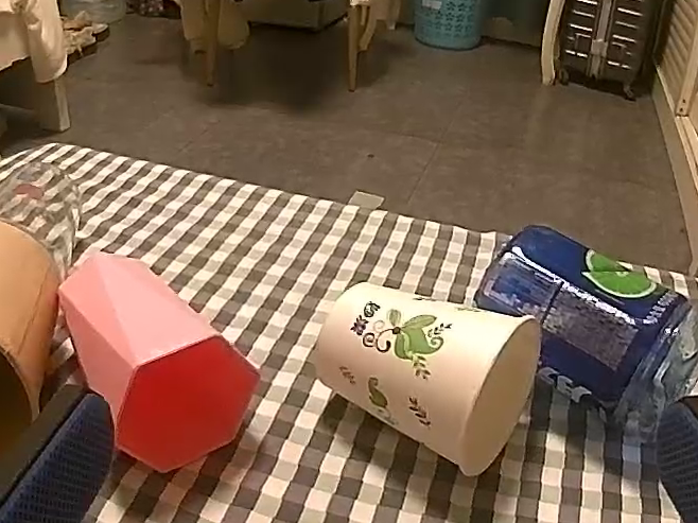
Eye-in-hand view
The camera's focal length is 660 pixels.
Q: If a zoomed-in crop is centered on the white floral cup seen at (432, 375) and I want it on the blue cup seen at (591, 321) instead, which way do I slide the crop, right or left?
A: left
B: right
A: B
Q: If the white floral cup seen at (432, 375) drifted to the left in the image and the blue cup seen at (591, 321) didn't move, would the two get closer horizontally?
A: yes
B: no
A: B
